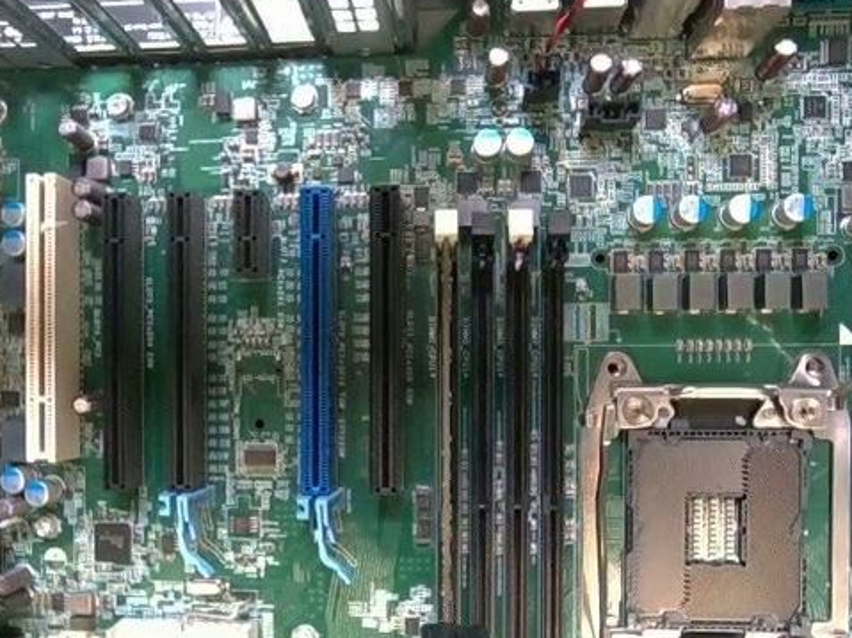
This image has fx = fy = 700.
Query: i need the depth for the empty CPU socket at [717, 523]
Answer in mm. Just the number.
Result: 204
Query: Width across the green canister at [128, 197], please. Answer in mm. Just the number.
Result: Green canister not found.
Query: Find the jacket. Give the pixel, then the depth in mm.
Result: Not in this picture.
